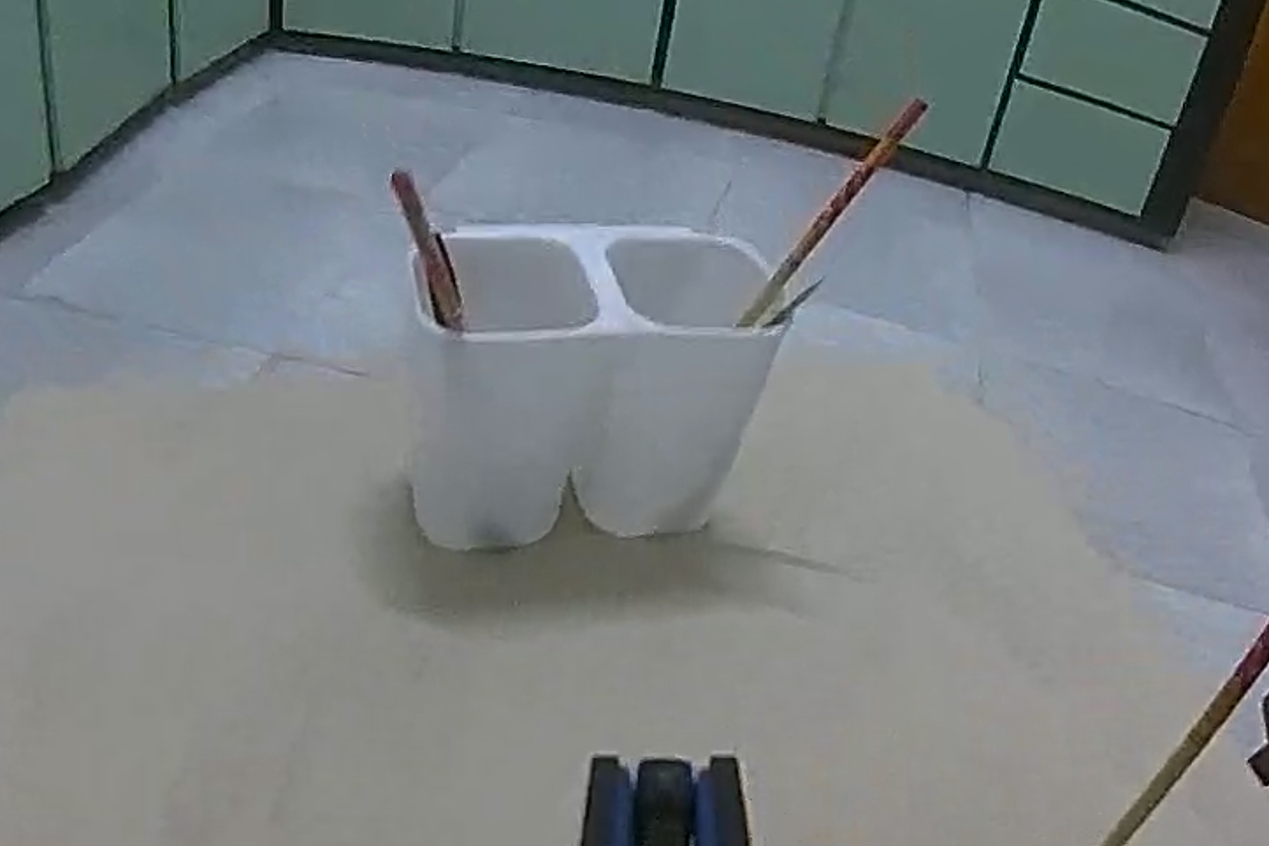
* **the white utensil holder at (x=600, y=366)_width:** 0.142 m.
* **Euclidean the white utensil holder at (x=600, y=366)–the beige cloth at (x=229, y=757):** 0.206 m.
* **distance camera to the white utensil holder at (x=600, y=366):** 0.414 m.
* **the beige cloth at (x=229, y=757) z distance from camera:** 0.377 m.
